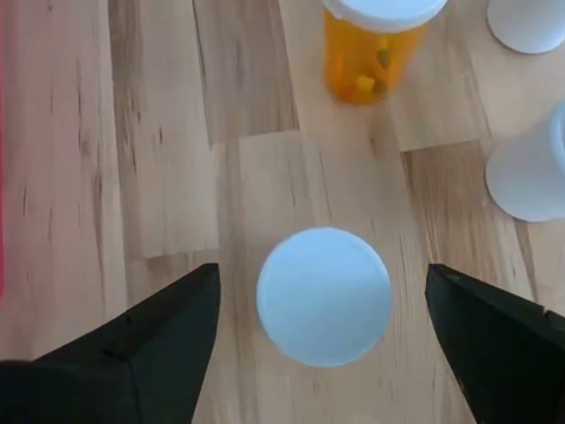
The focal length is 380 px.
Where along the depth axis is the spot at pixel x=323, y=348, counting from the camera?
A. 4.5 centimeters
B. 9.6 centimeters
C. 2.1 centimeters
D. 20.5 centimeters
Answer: B
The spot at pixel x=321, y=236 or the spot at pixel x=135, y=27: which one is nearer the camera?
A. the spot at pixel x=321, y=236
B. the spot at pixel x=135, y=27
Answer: A
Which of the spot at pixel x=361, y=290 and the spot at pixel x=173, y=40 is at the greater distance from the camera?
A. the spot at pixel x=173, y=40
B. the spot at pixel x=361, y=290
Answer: A
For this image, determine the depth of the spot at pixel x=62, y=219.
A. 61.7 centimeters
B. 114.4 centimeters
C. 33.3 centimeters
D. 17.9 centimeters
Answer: D
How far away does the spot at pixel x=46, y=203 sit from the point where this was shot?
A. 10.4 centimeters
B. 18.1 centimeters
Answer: B
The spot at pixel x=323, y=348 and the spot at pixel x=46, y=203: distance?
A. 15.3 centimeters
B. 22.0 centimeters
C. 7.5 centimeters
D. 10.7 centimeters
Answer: A
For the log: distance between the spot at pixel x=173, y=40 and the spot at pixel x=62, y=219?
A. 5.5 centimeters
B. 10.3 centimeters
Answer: B
